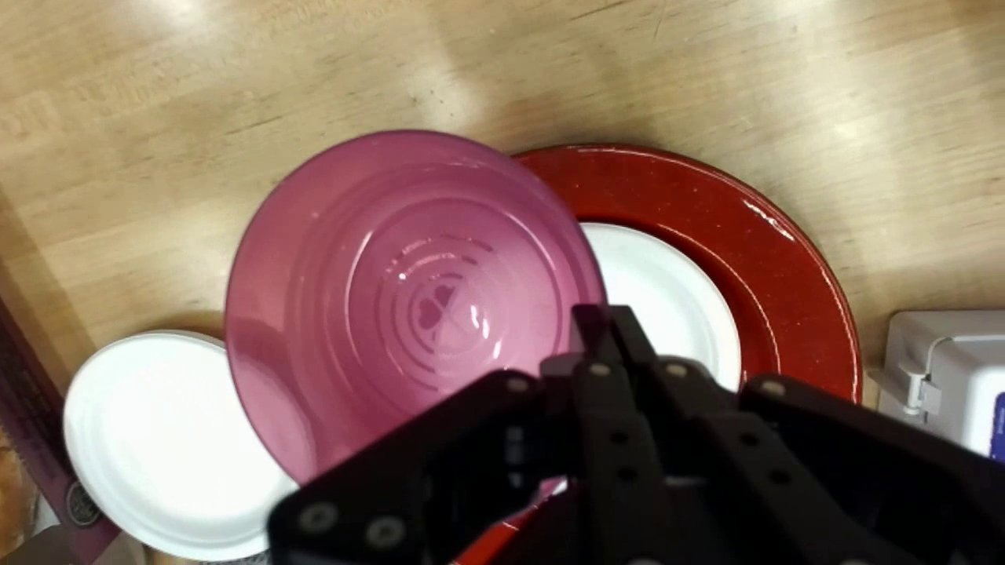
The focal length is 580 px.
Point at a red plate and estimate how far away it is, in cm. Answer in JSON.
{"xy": [644, 189], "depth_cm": 26.1}
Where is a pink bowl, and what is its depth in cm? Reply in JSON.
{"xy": [413, 273], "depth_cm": 19.5}
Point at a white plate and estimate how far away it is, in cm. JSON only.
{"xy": [183, 477], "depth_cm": 35.4}
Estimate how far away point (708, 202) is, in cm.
25.8
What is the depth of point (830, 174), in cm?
26.8
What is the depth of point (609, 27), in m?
0.260
